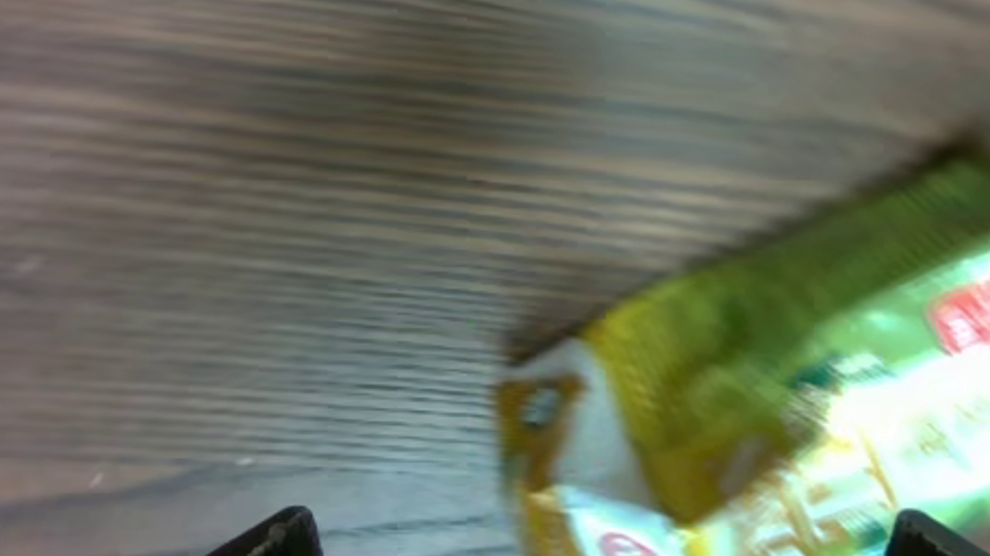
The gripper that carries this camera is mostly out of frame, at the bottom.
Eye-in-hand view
From this vantage point, how far off is the green packet at (965, 344), in m? Answer in JSON.
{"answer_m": 0.126}
how far to strafe and how far to raise or lower to aim at the green packet at (965, 344)
Give it in m. Answer in JSON. Count right and down as positive.
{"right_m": 0.066, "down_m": -0.010}
